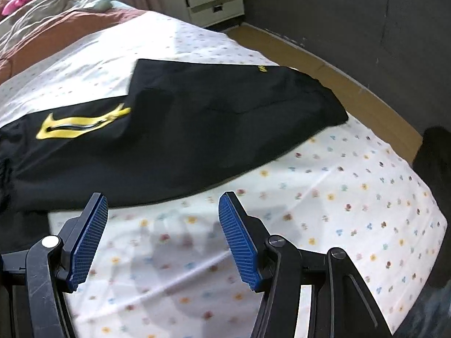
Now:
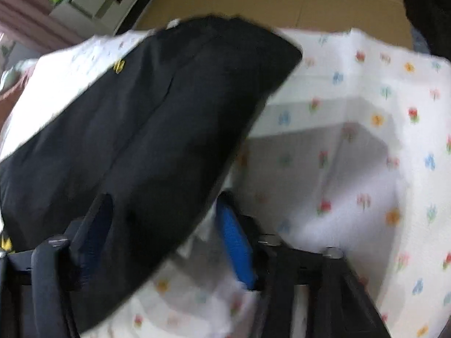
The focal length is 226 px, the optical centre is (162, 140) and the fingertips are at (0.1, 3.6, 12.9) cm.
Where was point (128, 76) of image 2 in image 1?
[267, 78]
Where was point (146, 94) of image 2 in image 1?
[275, 95]
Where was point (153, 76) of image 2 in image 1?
[285, 91]
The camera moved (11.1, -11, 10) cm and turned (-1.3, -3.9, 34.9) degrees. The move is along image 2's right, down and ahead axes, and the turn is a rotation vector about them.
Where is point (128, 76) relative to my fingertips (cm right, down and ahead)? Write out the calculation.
Match in image 1: (267, 78)
Lens distortion: too large to triangulate
Depth: about 15.4 cm
Right of the camera: about -2.4 cm
Down from the camera: about -4.5 cm
From the fingertips = (right, down, depth) - fingertips = (-2.4, -4.5, 15.4) - (0.1, 3.6, 12.9) = (-2.5, -8.1, 2.5) cm
Between the fingers? no
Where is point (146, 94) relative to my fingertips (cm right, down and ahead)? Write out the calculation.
Match in image 1: (275, 95)
Lens distortion: too large to triangulate
Depth: about 13.8 cm
Right of the camera = (x - centre x) * depth / focal length = (146 - 162) * 13.8 / 226 = -1.0 cm
Down from the camera = (y - centre y) * depth / focal length = (94 - 140) * 13.8 / 226 = -2.8 cm
From the fingertips = (right, down, depth) - fingertips = (-1.0, -2.8, 13.8) - (0.1, 3.6, 12.9) = (-1.1, -6.4, 0.9) cm
Between the fingers? no
